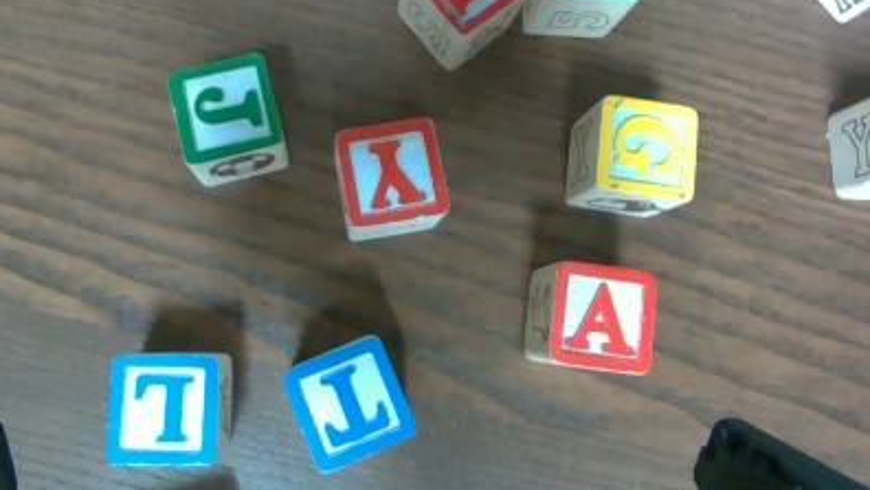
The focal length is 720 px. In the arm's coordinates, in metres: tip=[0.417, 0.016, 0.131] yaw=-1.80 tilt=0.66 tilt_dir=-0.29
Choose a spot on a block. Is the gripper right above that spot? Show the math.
Block: pixel (352, 409)
Spot straight below the gripper: (327, 406)
Offset right in the image ~ 0.007 m
Offset up in the image ~ 0.000 m
Image right, in the arm's axes = (cos(yaw), sin(yaw)) = (cos(-1.80), sin(-1.80)) = (-0.227, -0.974)
Image up, in the arm's axes = (-sin(yaw), cos(yaw)) = (0.974, -0.227)
Move = offset right * image right + offset up * image up = 0.007 * (-0.227, -0.974) + 0.000 * (0.974, -0.227) = (-0.002, -0.007) m
New position = tip + move = (0.417, 0.016) + (-0.002, -0.007) = (0.415, 0.009) m
Length of the move = sqrt((-0.002)**2 + (-0.007)**2) = 0.007 m
Lined up (within 0.02 m)? 0.007 < 0.02, so yes
